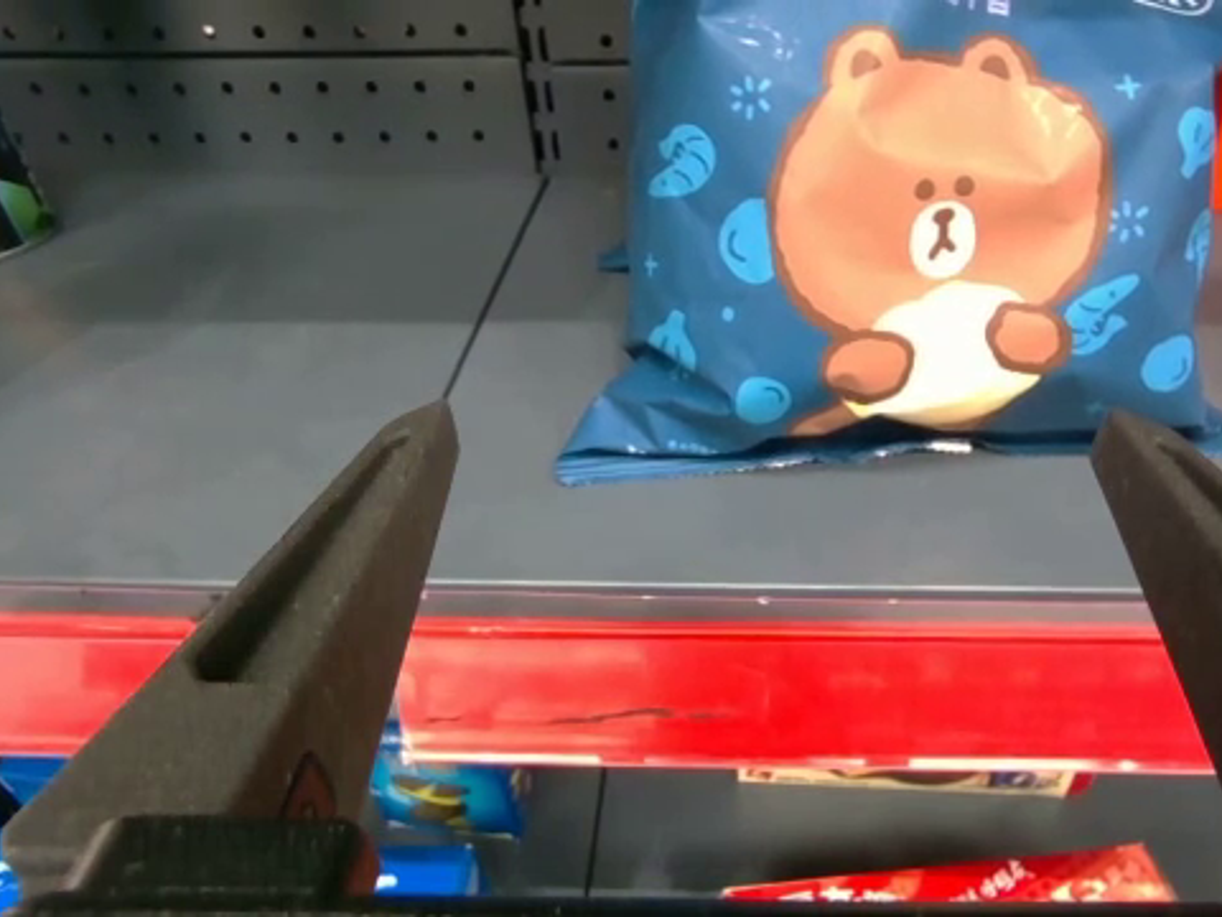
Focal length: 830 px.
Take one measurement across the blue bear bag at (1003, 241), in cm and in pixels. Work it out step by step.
True size: about 16.1 cm
Edge pixels: (627, 241), (1207, 241)
Size in the image = 1207 - 627 = 580 px
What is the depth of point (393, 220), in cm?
40.7
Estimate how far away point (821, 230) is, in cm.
20.9
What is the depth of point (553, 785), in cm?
62.7
